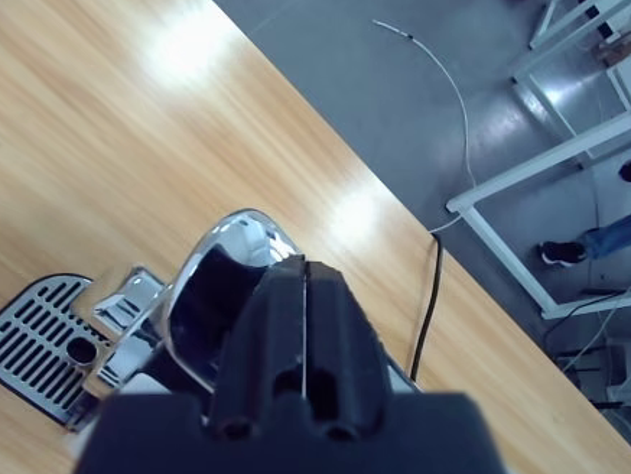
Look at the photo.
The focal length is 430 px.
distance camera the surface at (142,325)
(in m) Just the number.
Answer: 0.148
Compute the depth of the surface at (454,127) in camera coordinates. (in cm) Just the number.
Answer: 215.5
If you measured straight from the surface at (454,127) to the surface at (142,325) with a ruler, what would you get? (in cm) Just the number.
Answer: 219.6
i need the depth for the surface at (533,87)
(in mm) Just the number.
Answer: 2734
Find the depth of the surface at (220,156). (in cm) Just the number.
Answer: 41.9
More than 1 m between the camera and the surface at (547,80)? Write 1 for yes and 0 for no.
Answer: 1
